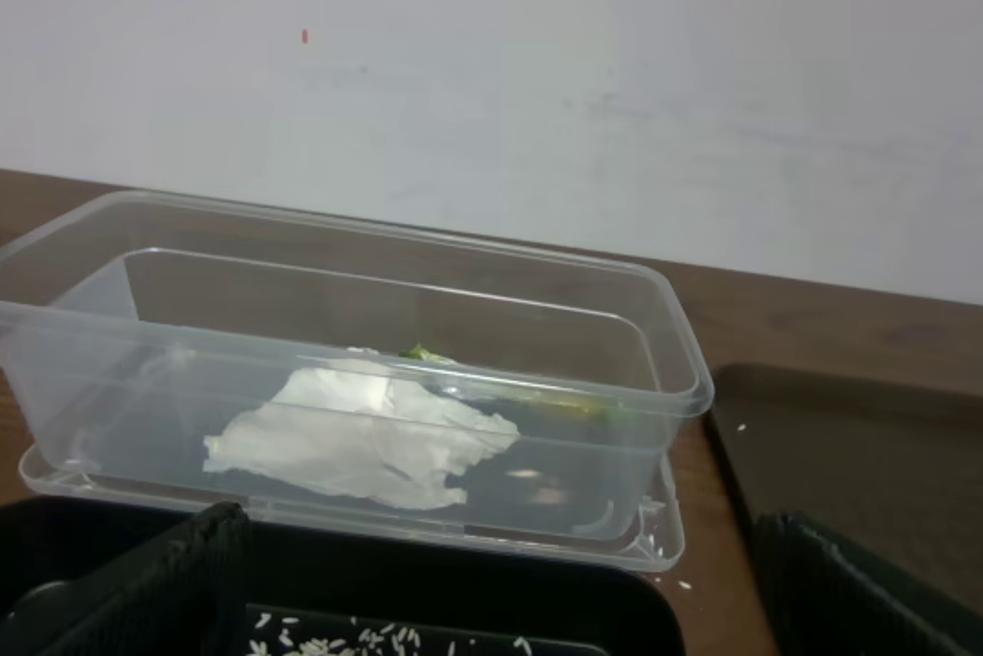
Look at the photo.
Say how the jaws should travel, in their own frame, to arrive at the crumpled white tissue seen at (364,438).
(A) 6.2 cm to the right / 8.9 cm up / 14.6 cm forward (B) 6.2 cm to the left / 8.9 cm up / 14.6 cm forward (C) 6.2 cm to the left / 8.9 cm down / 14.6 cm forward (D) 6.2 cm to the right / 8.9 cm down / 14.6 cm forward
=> (C)
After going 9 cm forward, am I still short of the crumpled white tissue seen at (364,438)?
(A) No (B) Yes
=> (B)
